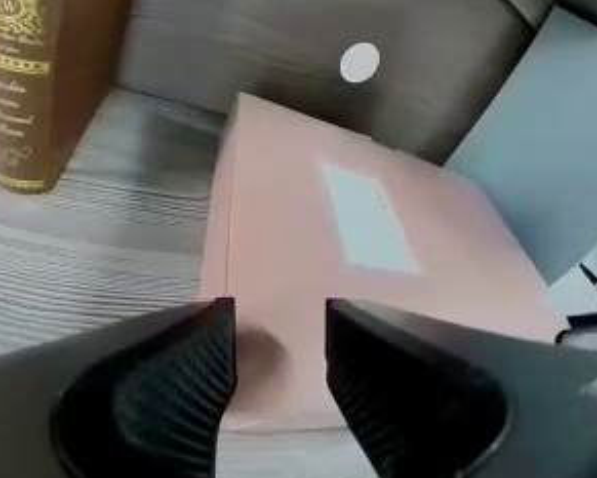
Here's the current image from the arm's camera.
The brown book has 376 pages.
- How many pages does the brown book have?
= The brown book has 376 pages.
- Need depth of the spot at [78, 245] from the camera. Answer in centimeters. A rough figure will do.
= 16
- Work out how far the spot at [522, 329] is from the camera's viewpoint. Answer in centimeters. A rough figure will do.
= 19
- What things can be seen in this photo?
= A pink folder-like item with a white label, a brown book with gold lettering, a flat blue-grey item, and a grey surface are in view, along with the gripper's dark fingers.
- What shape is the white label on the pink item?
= Rectangular
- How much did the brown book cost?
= The photo doesn't show what the brown book cost, so I can't tell.
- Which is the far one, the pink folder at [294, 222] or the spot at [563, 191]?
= spot at [563, 191]
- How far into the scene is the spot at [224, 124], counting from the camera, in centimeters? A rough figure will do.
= 30
